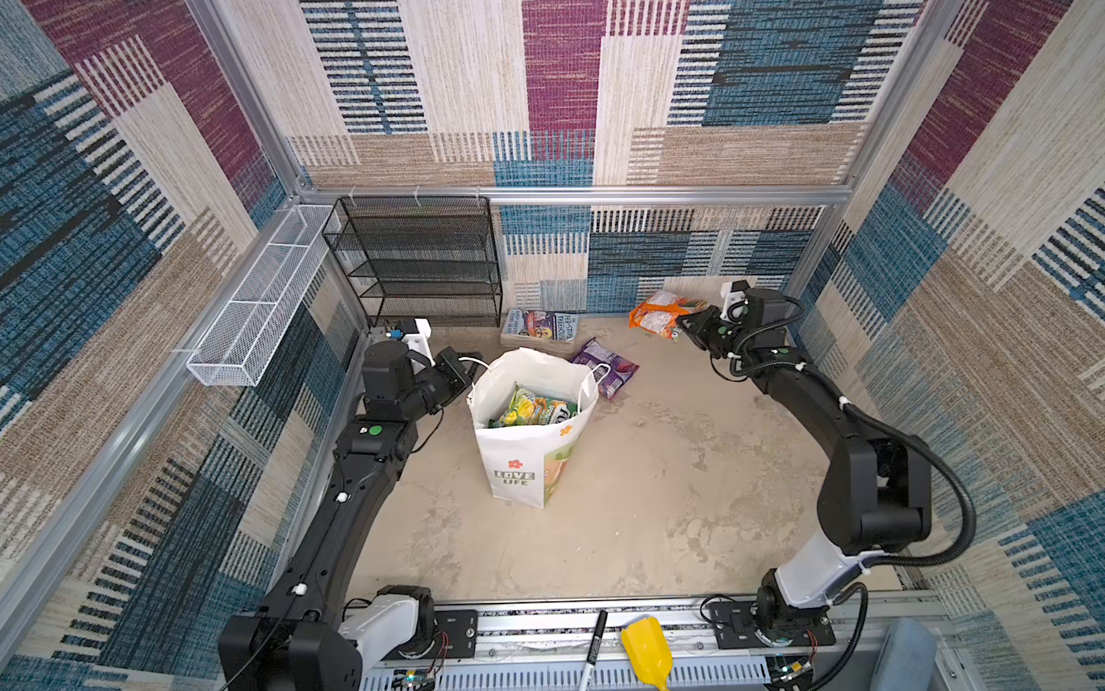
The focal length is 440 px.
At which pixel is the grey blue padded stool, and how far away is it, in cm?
(907, 659), 69.5 cm
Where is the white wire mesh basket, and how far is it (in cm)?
(285, 262), 86.1 cm
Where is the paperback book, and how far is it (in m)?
(546, 325), 1.193 m
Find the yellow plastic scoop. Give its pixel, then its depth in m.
(647, 645), 0.733 m
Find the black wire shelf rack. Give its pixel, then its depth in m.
(393, 245), 1.076 m
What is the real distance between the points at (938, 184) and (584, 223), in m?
0.674
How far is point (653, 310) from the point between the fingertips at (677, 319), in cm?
7.5
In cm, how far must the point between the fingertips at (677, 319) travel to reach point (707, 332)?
10.4
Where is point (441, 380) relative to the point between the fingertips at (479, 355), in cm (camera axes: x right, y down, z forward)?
-3.9, 3.8, -10.1
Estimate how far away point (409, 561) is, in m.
0.826
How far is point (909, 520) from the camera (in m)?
0.477
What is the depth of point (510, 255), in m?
1.132
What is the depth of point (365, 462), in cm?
51.6
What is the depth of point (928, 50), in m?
0.766
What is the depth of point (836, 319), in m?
1.059
